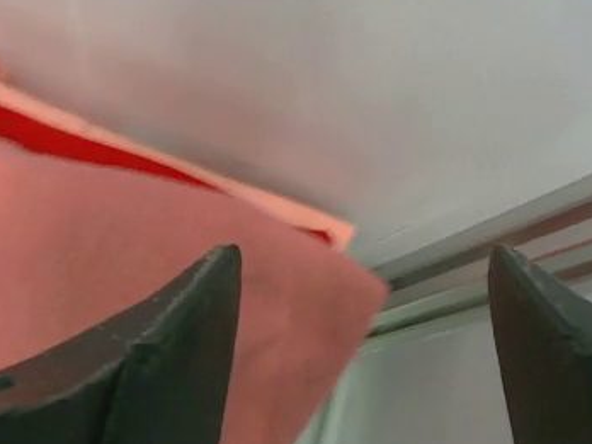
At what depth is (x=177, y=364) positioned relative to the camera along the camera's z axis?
10.5 cm

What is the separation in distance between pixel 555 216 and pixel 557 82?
68 millimetres

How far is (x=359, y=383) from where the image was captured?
1.212ft

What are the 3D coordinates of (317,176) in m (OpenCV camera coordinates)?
(0.009, -0.020, 0.285)

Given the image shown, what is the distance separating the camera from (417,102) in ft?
0.730

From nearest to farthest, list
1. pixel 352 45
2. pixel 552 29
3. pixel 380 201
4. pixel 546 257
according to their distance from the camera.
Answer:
pixel 552 29
pixel 352 45
pixel 546 257
pixel 380 201

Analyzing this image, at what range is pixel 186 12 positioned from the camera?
217 mm

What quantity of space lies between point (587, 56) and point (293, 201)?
15.8cm

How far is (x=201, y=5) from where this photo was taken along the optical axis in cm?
21.3

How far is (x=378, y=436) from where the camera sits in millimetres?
336

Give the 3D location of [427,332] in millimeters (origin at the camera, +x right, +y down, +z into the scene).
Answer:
(66, 55, 330)

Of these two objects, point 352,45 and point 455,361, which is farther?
point 455,361

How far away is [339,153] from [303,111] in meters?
0.028

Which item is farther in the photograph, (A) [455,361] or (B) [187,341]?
(A) [455,361]

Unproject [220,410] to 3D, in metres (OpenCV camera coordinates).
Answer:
(-0.014, 0.037, 0.135)

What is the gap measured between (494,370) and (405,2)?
6.52 inches

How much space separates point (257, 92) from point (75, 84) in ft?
0.267

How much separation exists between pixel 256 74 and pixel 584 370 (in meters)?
0.175

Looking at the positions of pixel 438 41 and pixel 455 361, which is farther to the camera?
pixel 455 361

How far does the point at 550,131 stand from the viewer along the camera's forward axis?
0.703ft

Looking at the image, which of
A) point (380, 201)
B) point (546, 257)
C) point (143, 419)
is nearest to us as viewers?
point (143, 419)

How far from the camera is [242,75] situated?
238mm

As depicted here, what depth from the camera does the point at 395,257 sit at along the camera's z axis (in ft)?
1.098
